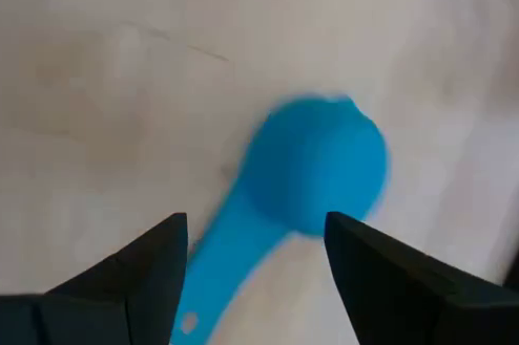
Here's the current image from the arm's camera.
Which way should I jog the tool to line it up with the light blue cup near <317, 174>, left or right?
A. left
B. right
B.
Is the light blue cup near <317, 174> higher or lower than the gripper's aim point in the wrist camera, and by what distance?
Up 0.5cm.
By how much should the gripper move forward to bring its tips level with the light blue cup near <317, 174>?
A. 0.7cm
B. 3.2cm
C. 6.9cm
D. 1.5cm
B.
